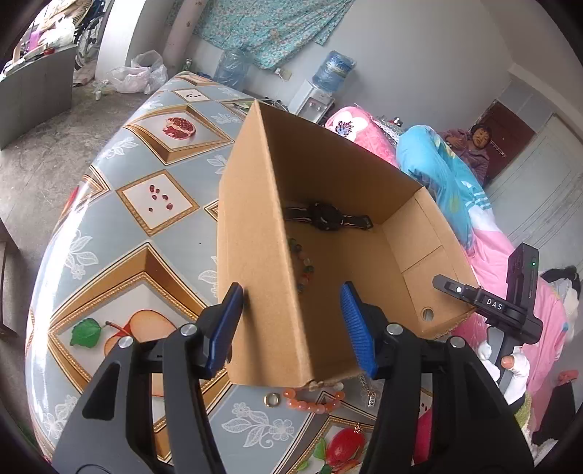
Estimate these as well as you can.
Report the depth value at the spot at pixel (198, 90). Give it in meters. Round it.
around 0.38 m

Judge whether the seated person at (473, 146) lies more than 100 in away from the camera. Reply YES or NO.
NO

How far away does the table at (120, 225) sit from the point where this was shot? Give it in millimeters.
around 159 mm

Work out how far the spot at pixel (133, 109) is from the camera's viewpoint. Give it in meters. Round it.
around 0.91 m

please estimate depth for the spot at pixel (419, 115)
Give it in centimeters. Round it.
around 200 cm

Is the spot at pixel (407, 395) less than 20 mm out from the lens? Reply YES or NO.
NO

